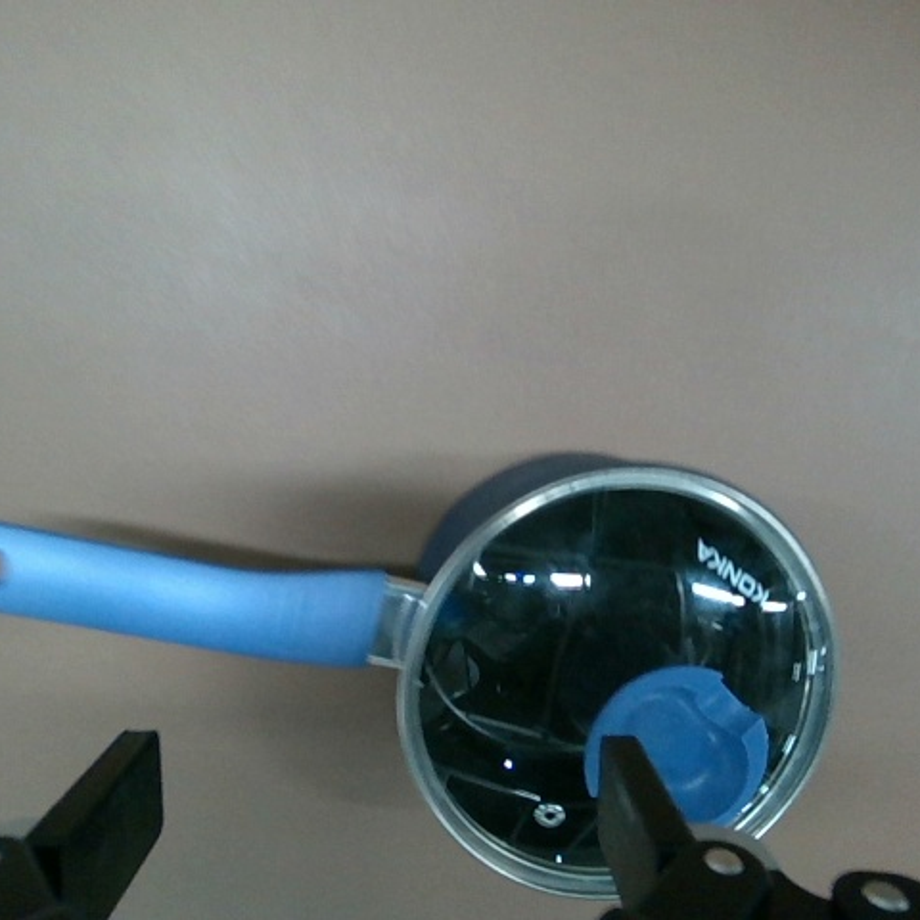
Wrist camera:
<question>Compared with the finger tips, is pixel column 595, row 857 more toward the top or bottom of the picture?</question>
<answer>Bottom.</answer>
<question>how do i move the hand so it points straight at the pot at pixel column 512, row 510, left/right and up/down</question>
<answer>40 mm to the right and 37 mm up.</answer>
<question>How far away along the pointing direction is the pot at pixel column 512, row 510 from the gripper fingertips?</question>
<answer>111 mm.</answer>
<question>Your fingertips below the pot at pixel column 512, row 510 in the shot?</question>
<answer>Yes.</answer>
